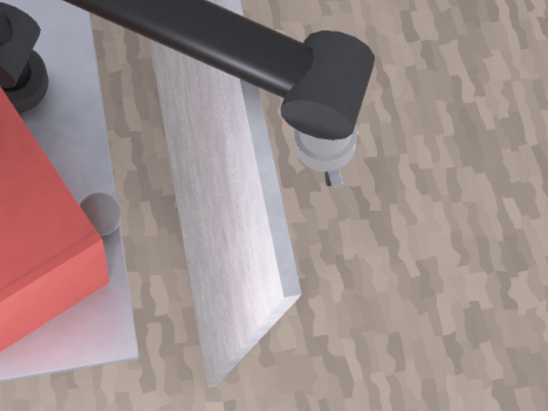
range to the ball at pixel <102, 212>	1.2 m.
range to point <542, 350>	2.0 m.
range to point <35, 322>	1.1 m.
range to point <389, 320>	2.0 m.
